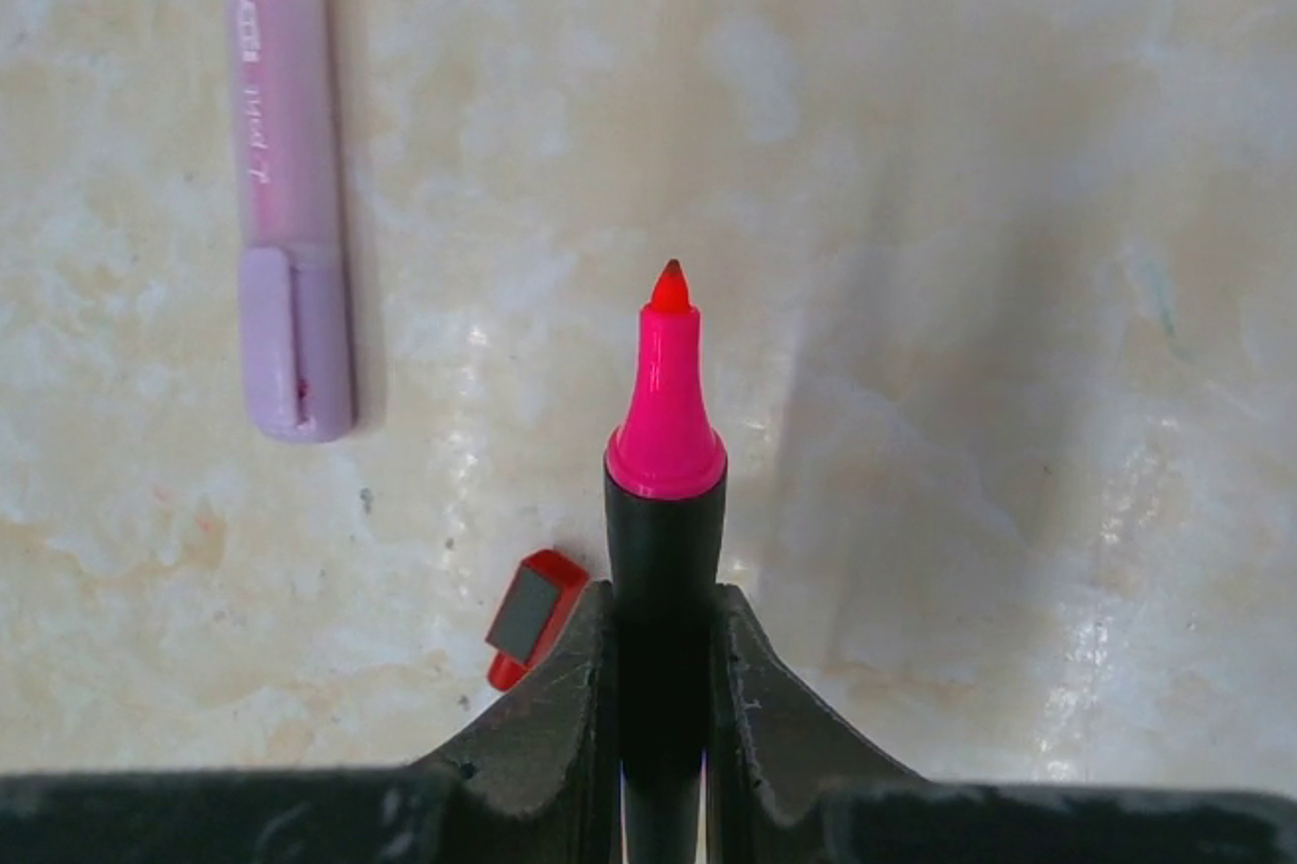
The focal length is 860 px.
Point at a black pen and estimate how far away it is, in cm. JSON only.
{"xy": [661, 536], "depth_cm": 10.9}
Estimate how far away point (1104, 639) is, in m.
0.163
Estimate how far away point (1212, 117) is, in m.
0.143
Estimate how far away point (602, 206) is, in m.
0.181
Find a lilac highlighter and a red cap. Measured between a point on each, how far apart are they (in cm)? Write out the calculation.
Lilac highlighter: pixel (289, 220), depth ≈ 19.0 cm
Red cap: pixel (536, 613), depth ≈ 18.9 cm
Gap in the image plane ≈ 10.4 cm
Depth gap = 19.0 − 18.9 = 0.1 cm
Total distance = √(gap in the image plane² + depth gap²) = √(10.4² + 0.1²) = 10.4 cm
